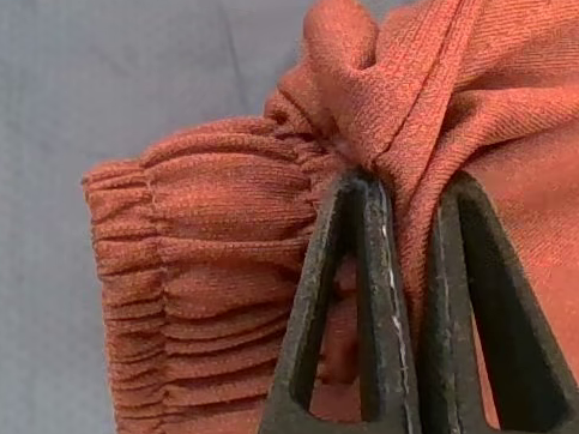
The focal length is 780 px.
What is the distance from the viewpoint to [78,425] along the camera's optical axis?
1.300 ft

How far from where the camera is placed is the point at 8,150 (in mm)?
427

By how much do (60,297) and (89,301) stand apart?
1.5cm

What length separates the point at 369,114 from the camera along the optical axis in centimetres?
12.6

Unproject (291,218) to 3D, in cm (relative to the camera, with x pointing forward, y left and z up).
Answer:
(14.2, -0.1, 0.0)

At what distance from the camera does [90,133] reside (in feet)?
1.429

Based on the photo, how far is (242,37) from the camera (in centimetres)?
47.5

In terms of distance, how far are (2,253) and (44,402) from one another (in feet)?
0.262

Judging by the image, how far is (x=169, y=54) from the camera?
0.461 meters

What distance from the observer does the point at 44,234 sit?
41.6 centimetres

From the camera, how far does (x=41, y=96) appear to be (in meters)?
0.438

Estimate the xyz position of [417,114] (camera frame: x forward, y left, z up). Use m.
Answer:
(0.125, -0.021, 0.017)

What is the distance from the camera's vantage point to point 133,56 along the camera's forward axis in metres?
0.456

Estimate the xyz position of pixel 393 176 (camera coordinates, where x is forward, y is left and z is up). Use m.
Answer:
(0.123, -0.017, 0.006)
